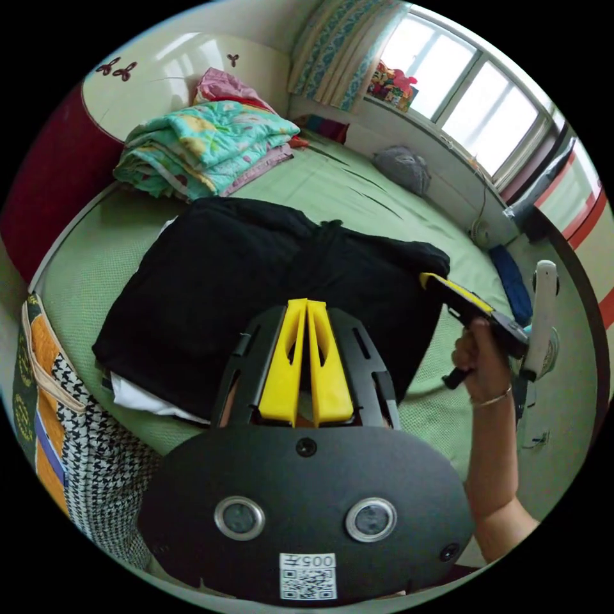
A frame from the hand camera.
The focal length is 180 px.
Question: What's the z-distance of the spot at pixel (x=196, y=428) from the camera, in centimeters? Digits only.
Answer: 19.9

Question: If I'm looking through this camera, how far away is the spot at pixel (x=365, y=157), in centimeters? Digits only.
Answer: 98.6

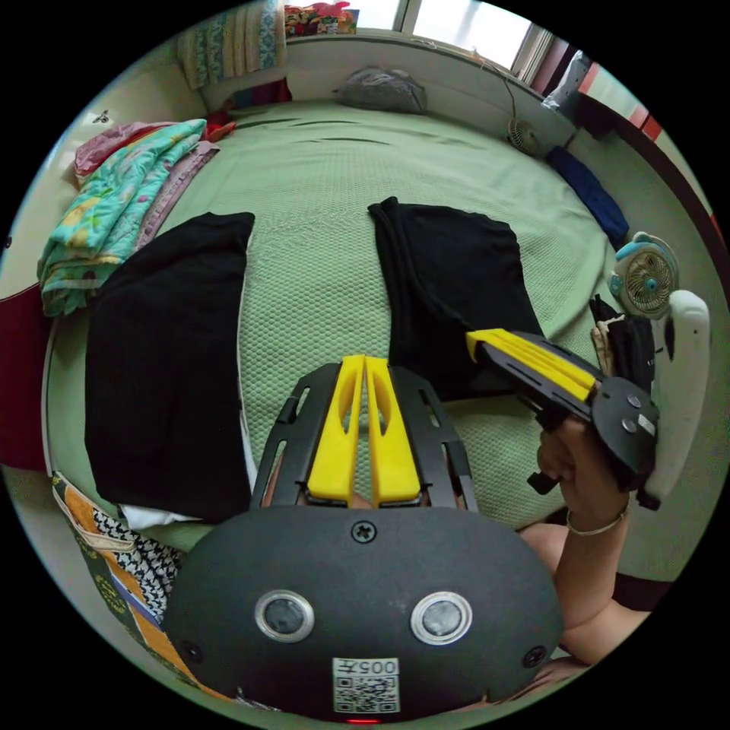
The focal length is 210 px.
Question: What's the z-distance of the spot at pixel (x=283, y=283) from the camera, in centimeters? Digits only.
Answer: 24.9

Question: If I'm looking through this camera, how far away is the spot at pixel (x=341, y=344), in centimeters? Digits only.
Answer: 24.4

